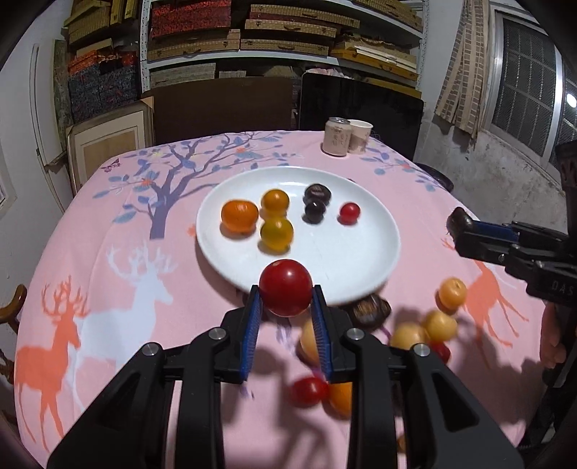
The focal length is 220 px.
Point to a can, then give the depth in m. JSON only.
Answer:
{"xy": [336, 137], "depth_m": 0.484}

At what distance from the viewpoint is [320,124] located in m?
1.229

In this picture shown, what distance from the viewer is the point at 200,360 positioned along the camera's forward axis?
0.209ft

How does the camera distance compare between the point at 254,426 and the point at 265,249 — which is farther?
the point at 265,249

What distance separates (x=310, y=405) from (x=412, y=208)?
0.373 metres

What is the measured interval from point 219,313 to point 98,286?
16.1 centimetres

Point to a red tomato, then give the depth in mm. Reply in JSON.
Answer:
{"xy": [286, 287], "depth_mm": 107}

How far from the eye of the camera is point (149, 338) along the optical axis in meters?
0.169

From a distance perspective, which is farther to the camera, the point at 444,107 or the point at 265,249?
the point at 444,107

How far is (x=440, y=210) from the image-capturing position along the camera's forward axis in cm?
37.3

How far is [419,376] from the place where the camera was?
52mm

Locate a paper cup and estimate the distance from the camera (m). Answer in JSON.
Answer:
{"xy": [360, 136], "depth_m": 0.505}

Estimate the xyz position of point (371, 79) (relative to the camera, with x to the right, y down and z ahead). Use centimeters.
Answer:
(59.5, -108.3, 114.4)

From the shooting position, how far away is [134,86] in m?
0.866

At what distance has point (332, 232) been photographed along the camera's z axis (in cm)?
29.5

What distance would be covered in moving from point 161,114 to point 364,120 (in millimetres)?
1268

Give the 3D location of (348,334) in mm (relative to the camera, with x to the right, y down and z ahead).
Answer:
(25, 37, 77)

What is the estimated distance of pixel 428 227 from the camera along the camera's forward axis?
0.332 metres

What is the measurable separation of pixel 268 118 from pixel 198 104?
0.434m

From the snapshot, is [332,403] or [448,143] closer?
[332,403]
